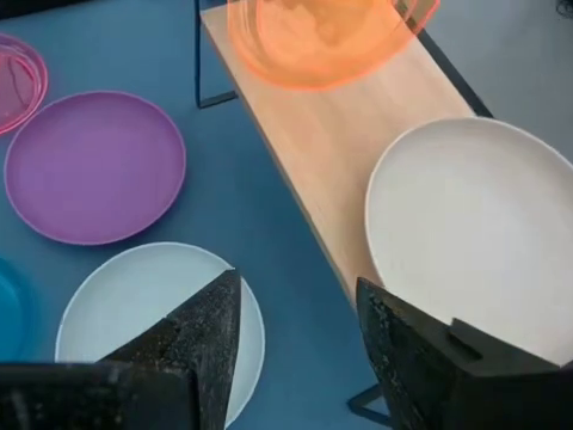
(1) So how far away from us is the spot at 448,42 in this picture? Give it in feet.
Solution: 5.4
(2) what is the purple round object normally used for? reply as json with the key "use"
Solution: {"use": "serving or holding food"}
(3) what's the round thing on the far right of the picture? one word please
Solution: plate
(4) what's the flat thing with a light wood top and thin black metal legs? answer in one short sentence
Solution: it's a small wooden shelf or stand with black metal legs.
